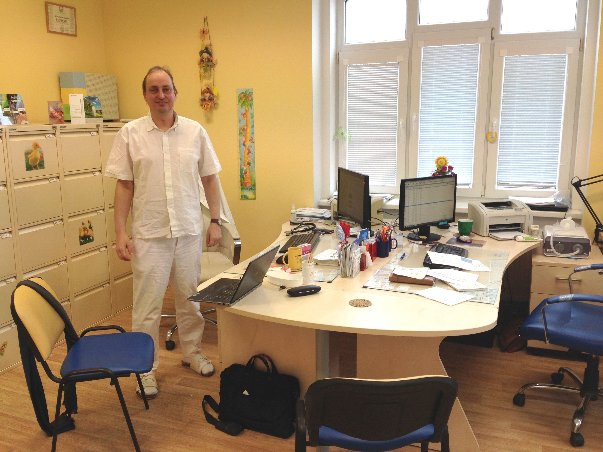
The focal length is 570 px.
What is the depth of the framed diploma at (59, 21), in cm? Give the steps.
Edges: (45, 1), (76, 36)
Physical size ≈ 37.8 cm
Apparent size = √((76 - 45)² + (36 - 1)²) = 47 px
Depth = focal length × physical size / apparent size = 570 × 37.8 / 47 = 458.4 cm
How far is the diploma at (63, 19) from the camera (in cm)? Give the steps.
Edges: (45, 1), (76, 36)
Physical size ≈ 37.8 cm
Apparent size = √((76 - 45)² + (36 - 1)²) = 47 px
Depth = focal length × physical size / apparent size = 570 × 37.8 / 47 = 458.4 cm
